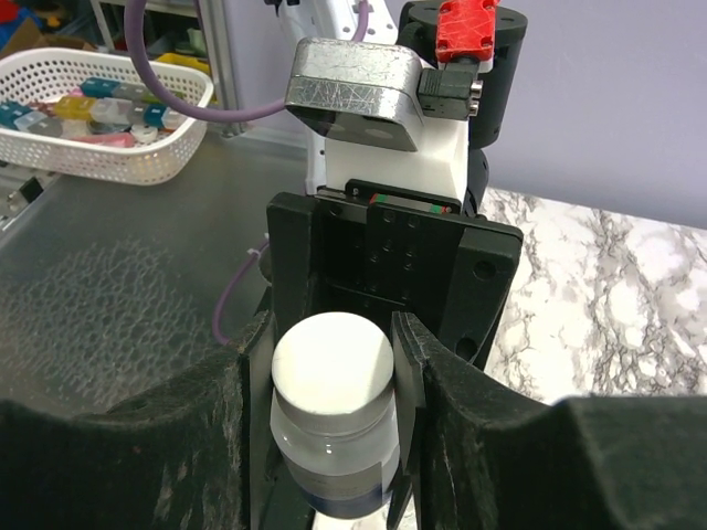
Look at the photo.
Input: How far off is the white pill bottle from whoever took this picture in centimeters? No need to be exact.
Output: 12 centimetres
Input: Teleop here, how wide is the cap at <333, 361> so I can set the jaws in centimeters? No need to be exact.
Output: 4 centimetres
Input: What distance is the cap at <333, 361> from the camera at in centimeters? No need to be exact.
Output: 13 centimetres
